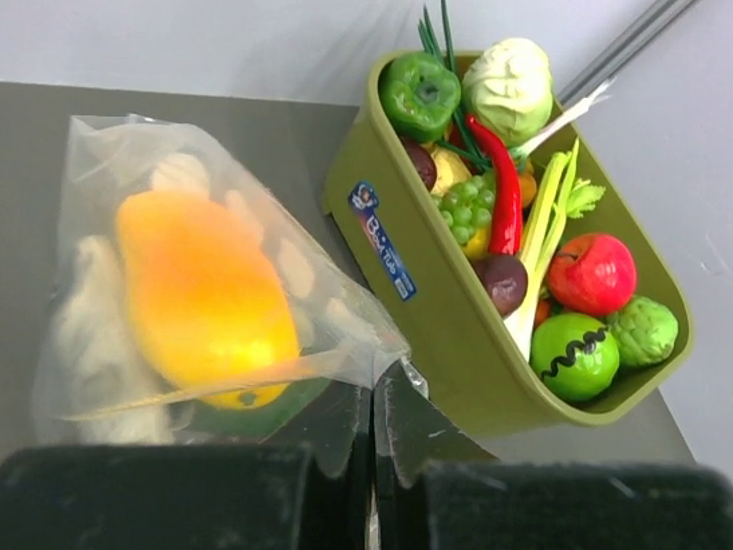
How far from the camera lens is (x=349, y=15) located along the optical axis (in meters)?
0.560

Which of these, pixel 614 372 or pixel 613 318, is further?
pixel 613 318

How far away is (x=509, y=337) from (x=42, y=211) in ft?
1.330

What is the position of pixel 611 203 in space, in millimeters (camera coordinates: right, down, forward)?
(274, -80, 583)

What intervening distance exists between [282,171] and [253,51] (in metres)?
0.127

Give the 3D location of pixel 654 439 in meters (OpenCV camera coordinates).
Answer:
(0.381, 0.217, 0.678)

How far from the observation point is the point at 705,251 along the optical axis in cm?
71.5

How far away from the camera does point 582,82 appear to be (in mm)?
823

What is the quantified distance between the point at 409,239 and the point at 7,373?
33.2 centimetres

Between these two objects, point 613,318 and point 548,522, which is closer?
point 548,522

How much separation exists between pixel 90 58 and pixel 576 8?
1.902ft

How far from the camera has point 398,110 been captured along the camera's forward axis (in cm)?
46.6

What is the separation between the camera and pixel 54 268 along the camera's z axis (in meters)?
0.433

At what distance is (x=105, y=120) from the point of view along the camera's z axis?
516 mm

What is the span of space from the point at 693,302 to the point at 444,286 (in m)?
0.495

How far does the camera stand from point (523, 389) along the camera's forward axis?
1.330ft

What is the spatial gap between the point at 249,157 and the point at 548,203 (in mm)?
323

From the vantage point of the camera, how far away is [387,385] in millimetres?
110

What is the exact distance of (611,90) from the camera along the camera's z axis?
803 mm

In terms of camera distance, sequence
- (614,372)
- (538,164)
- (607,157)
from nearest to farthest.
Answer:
(614,372), (538,164), (607,157)

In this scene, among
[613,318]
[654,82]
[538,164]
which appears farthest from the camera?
[654,82]

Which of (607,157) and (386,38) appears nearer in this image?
(386,38)

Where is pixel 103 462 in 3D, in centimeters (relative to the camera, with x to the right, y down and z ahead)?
(-1.7, 1.2, 3.4)
